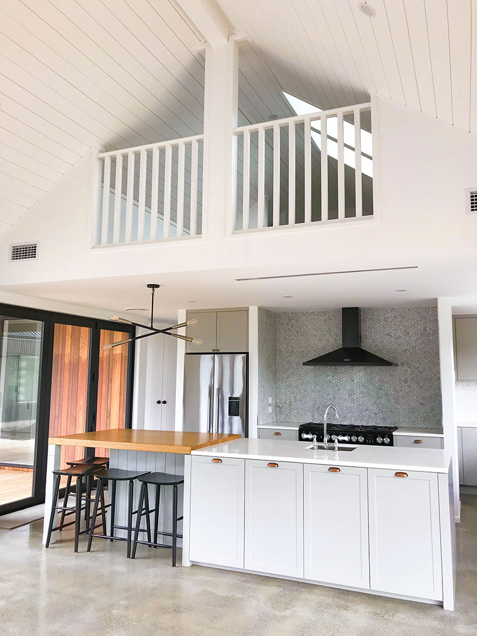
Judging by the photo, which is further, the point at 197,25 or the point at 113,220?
the point at 113,220

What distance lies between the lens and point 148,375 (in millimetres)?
8297

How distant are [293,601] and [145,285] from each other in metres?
3.05

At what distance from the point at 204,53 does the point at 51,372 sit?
3.90 metres

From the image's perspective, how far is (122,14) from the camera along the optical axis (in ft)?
13.1

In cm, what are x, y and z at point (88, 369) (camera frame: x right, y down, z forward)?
(-201, 70, 677)

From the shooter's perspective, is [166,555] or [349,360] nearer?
[166,555]

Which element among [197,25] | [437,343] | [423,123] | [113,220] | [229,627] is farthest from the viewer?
[437,343]

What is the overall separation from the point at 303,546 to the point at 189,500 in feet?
3.12

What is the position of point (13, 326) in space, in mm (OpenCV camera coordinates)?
(-2486, 92, 5570)

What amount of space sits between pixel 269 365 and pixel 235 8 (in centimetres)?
421

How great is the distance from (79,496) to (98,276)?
195 centimetres

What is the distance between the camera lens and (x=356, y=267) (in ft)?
13.2

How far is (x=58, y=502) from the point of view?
598cm

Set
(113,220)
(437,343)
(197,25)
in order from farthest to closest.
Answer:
(437,343), (113,220), (197,25)

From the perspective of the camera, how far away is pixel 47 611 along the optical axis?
315 cm

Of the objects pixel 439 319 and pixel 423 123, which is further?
pixel 439 319

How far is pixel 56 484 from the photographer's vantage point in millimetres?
4582

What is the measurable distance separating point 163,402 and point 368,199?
15.2ft

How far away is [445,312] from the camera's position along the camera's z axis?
5.59m

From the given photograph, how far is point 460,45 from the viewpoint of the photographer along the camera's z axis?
9.15 feet

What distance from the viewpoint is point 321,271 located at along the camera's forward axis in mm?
4207

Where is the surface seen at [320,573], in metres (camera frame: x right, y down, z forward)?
(0.57, 1.78, 3.52)
